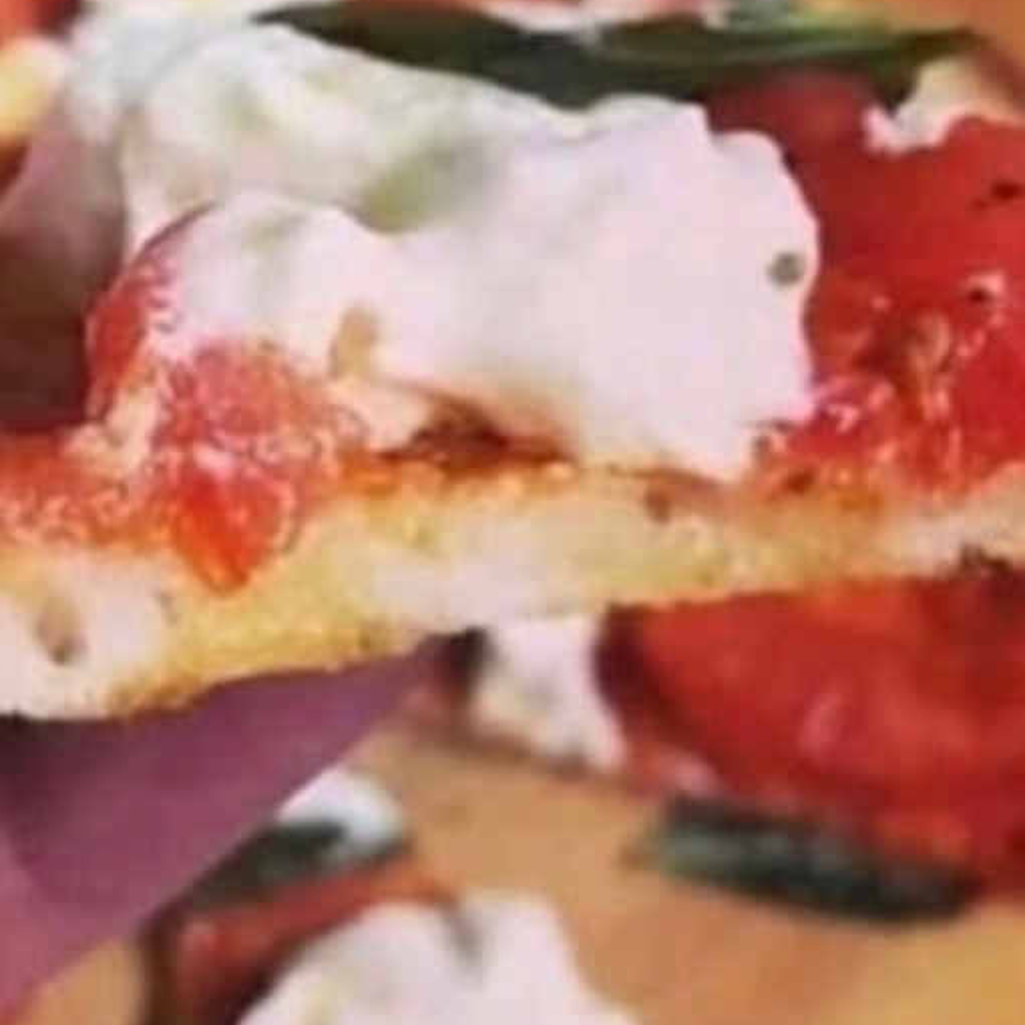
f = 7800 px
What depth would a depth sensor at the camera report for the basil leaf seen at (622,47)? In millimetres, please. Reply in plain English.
It's about 572 millimeters away.
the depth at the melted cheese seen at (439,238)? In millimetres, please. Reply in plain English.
Looks like 543 millimeters.
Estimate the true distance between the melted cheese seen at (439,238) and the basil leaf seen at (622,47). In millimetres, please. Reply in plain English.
I'd say 35 millimeters.
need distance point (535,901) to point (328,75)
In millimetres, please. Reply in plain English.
They're about 98 millimeters apart.
